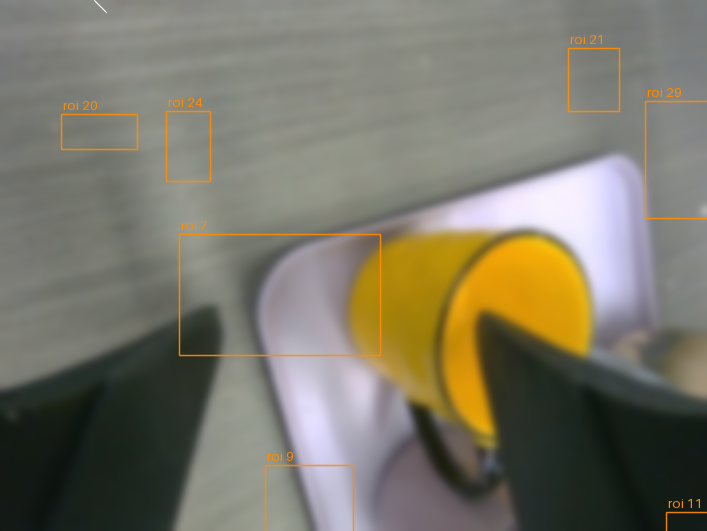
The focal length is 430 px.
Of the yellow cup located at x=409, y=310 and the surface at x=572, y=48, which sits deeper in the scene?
The surface at x=572, y=48 sits farther back.
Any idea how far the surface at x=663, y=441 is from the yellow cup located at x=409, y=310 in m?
Just about 0.115 m.
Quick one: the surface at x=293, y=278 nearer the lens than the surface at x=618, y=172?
Yes
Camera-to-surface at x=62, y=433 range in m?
0.067 m, roughly.
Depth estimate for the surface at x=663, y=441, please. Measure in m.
The camera is 0.060 m from the surface at x=663, y=441.
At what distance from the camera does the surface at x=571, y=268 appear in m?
The depth is 0.184 m.
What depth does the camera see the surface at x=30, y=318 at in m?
The surface at x=30, y=318 sits about 0.172 m away.
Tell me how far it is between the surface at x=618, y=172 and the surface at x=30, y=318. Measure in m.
0.375 m or so.
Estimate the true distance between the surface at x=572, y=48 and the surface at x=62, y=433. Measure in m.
approx 0.357 m
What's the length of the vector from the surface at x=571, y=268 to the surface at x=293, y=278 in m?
Just about 0.128 m.
